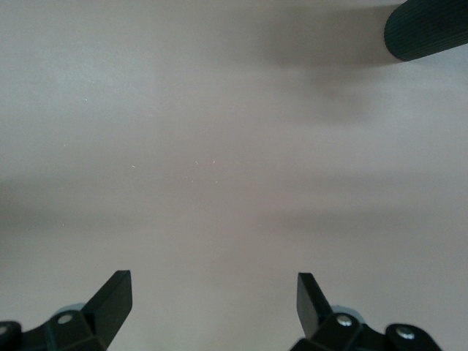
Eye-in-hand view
Q: Compared with the jaws, is the black cylinder at 428,31 on the left or the right?
A: Right
Q: What distance separates the black cylinder at 428,31 from the camera? Roughly is fine. Write numbers in words.
A: Thirty-eight centimetres
